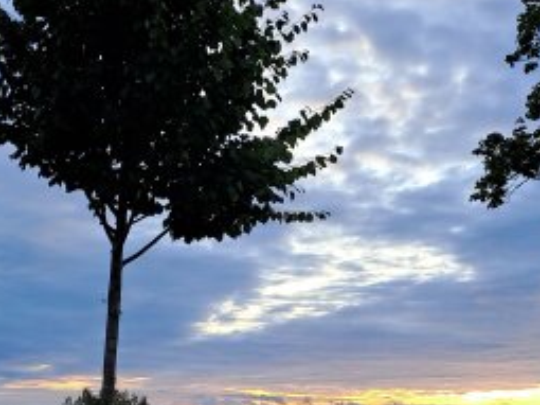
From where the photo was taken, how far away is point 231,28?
9.80 m

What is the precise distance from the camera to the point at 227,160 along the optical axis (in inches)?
390

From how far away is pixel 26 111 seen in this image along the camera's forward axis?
10.3 m

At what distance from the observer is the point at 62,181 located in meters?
10.4

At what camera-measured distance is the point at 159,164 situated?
995cm

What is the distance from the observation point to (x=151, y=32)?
9387mm

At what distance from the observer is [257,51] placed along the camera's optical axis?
1021 cm

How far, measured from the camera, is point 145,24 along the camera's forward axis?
30.9 ft

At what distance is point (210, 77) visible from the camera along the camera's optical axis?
9742mm

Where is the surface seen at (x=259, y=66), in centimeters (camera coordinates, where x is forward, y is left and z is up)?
(1019, 11, 134)
